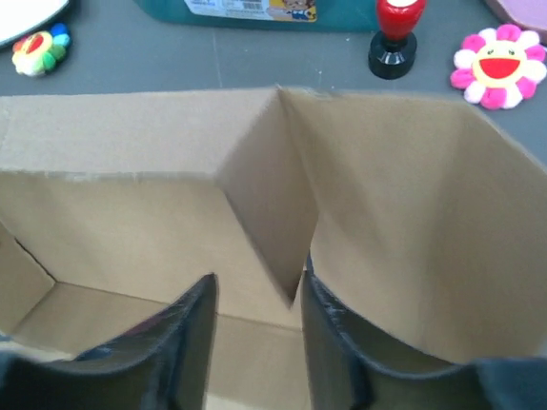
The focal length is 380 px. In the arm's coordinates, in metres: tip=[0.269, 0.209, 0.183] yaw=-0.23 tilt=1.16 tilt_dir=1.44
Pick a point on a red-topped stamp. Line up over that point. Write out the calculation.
Red-topped stamp: pixel (395, 33)
Spot straight below the gripper: (306, 311)
Error right in the picture ≈ 0.082 m
Error up in the picture ≈ 0.211 m
Picture right, in the arm's axes = (cos(yaw), sin(yaw)) = (cos(-0.23), sin(-0.23)) = (0.974, -0.228)
Picture up, in the arm's axes = (-sin(yaw), cos(yaw)) = (0.228, 0.974)
Move = error right × picture right + error up × picture up = 0.082 × (0.974, -0.228) + 0.211 × (0.228, 0.974) = (0.128, 0.187) m
Goal = tip + move = (0.269, 0.209) + (0.128, 0.187) = (0.397, 0.396) m
Length of the move = √(0.128² + 0.187²) = 0.227 m
Lined up before moving (within 0.02 m)? 0.227 ≥ 0.02, so no
